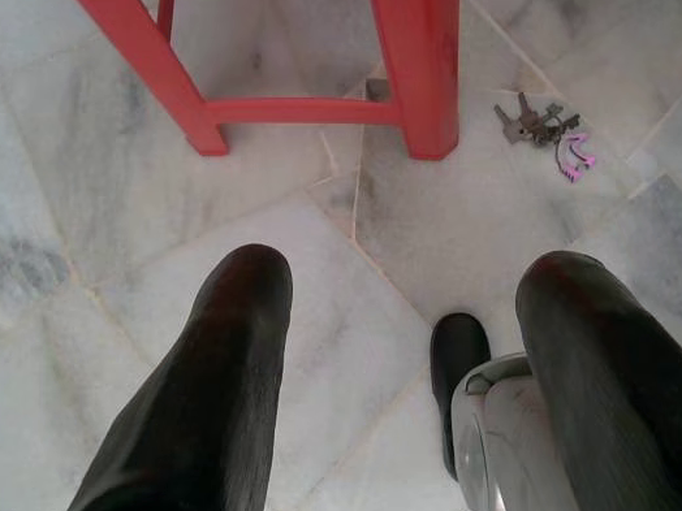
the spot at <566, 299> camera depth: 8 cm
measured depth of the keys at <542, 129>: 63 cm
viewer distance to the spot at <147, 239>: 68 cm
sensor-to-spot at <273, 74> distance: 67 cm
